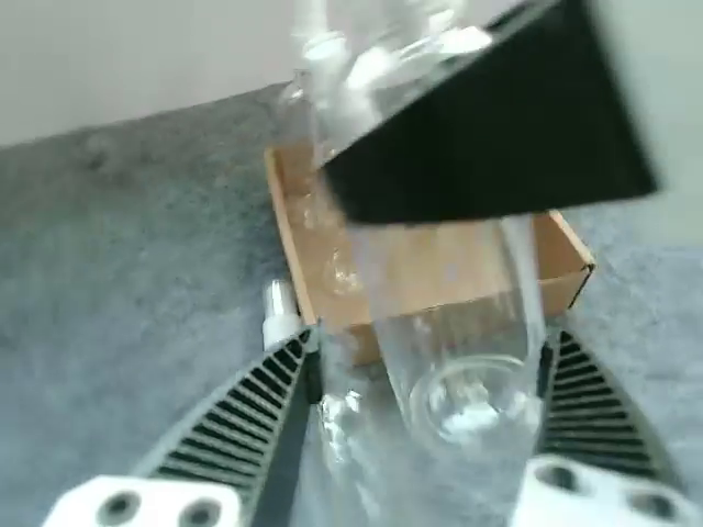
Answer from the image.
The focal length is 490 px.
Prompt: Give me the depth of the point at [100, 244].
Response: The point at [100, 244] lies at roughly 33.0 centimetres from the camera.

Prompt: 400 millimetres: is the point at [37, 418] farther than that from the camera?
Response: no

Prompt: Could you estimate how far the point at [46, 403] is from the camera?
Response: Looking through the camera, the point at [46, 403] is about 25.6 centimetres away.

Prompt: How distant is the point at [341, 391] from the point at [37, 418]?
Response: Taking depth into account, the point at [37, 418] and the point at [341, 391] are 15.4 centimetres apart.

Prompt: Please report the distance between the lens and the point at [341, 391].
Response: The camera sees the point at [341, 391] at a depth of 24.5 centimetres.

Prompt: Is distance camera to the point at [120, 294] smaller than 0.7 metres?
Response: yes

